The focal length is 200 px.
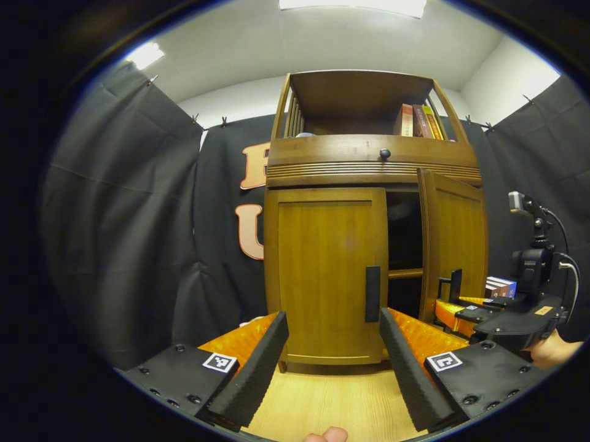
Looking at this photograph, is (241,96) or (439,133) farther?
(241,96)

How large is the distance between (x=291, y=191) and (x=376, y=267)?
0.275m

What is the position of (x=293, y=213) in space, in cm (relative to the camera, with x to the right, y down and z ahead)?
(-0.4, -1.9, 45.6)

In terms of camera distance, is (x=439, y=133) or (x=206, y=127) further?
(x=206, y=127)

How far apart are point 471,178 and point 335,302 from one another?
1.659ft

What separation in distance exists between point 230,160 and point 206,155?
0.664 ft

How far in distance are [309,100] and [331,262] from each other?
2.639ft

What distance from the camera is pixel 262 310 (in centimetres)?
100.2

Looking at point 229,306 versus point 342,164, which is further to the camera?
point 229,306

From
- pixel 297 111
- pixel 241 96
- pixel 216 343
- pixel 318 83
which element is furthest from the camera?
pixel 241 96

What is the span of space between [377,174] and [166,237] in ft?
3.236

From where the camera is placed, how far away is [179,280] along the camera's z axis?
0.852 meters

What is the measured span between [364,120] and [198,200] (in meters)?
1.042

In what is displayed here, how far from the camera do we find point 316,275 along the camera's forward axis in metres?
0.430

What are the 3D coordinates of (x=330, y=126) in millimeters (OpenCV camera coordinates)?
(159, -542, 870)

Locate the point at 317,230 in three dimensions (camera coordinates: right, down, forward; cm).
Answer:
(5.0, 2.4, 44.0)

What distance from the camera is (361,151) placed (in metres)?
0.433

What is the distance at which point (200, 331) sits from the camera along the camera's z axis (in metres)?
0.827

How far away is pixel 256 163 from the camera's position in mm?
1050

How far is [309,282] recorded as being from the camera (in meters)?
0.433

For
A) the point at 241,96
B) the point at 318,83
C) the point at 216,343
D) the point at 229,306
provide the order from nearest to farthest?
1. the point at 216,343
2. the point at 318,83
3. the point at 229,306
4. the point at 241,96

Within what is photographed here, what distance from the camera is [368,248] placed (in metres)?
0.409

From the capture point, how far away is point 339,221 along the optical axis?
431 mm
